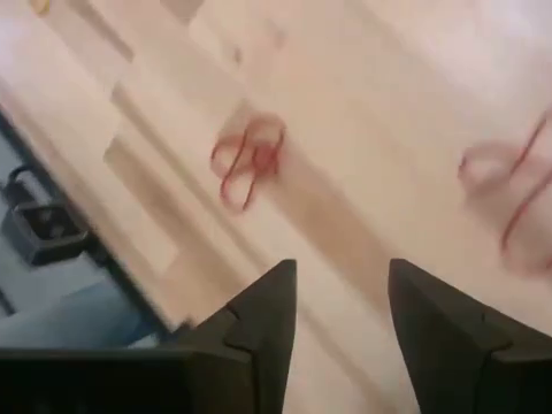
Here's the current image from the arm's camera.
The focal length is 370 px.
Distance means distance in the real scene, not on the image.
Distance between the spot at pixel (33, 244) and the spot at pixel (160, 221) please 3.7 in
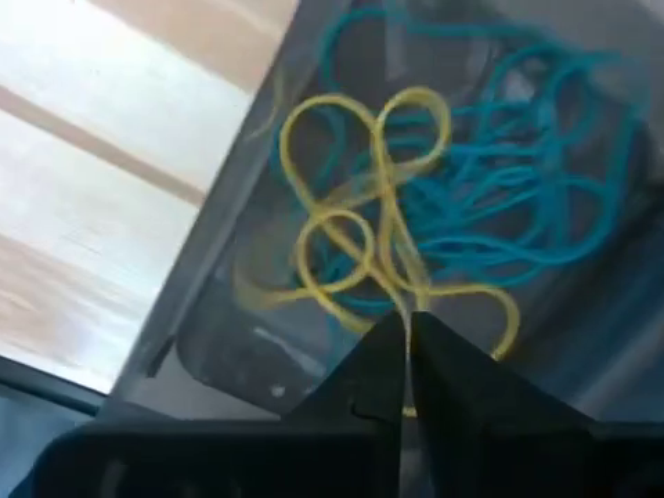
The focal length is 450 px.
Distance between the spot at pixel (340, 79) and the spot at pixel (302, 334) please 3.9 in
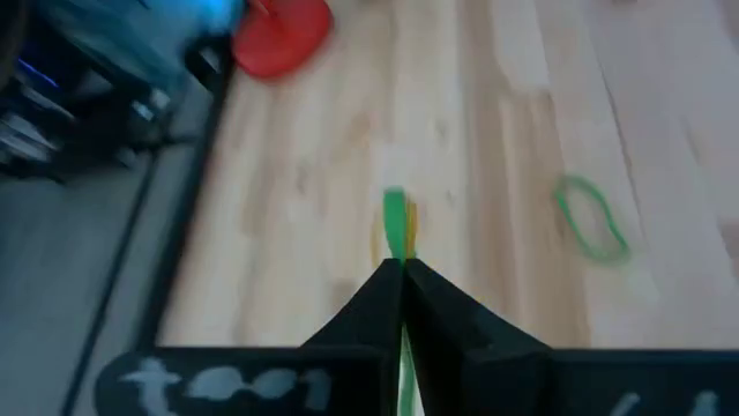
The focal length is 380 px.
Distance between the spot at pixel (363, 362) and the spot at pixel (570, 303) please 11.0 in
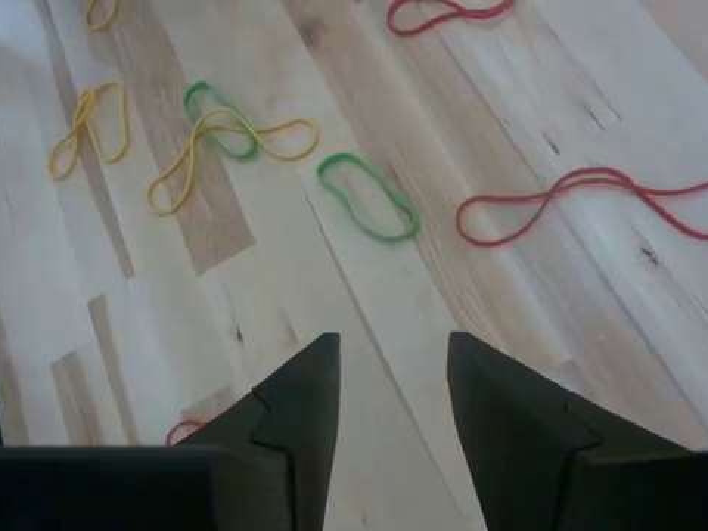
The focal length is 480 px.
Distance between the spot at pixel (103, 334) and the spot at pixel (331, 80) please 9.2 in
